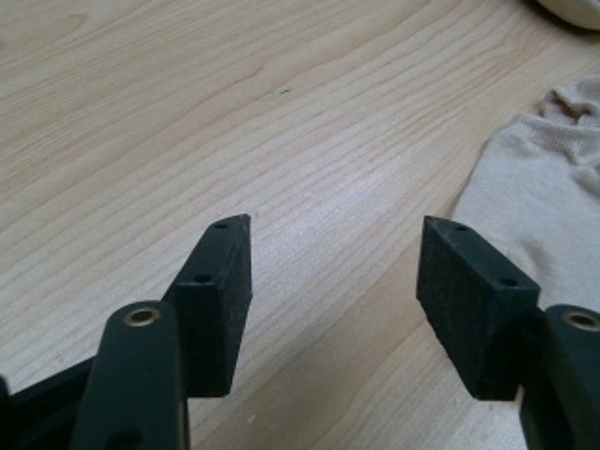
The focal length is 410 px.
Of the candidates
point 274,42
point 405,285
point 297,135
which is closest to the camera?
point 405,285

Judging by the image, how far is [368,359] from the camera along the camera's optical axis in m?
0.134

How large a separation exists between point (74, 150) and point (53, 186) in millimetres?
19

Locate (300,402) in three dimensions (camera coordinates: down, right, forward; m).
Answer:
(0.055, 0.000, 0.126)

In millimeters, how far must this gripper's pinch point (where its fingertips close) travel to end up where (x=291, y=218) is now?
50

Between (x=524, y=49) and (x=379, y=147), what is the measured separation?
123 mm

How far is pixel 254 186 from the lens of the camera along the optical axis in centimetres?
16.8

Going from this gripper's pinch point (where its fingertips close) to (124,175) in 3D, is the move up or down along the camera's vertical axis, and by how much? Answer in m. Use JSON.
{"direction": "up", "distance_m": 0.028}

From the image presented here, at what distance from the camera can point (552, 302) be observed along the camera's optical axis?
0.148 m

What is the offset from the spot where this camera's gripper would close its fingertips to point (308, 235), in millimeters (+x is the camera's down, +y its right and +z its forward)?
(-4, -5, 44)

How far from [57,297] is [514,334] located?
13.7 cm

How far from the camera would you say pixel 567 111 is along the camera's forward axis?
0.200m

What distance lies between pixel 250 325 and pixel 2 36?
0.202 metres

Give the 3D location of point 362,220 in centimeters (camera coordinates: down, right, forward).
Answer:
(-0.2, 2.5, 16.3)

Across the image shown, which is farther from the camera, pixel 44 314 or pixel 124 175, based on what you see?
pixel 124 175

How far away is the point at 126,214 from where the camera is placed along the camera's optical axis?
0.156m

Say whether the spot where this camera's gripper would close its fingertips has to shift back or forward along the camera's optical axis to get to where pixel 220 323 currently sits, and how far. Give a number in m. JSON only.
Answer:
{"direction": "back", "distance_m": 0.040}

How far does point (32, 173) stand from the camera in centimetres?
16.3

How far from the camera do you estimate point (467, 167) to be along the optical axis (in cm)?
18.3

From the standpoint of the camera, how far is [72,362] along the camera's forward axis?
127 millimetres

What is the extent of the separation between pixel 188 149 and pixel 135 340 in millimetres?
127

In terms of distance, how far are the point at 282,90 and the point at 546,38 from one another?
166 millimetres

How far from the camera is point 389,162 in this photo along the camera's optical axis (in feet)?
0.592

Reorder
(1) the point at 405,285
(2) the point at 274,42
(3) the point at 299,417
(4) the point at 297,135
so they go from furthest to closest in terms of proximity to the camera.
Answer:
(2) the point at 274,42 → (4) the point at 297,135 → (1) the point at 405,285 → (3) the point at 299,417

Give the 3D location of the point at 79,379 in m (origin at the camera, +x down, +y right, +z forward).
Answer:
(0.025, -0.035, 0.064)

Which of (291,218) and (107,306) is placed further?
(291,218)

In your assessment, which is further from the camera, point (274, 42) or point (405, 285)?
point (274, 42)
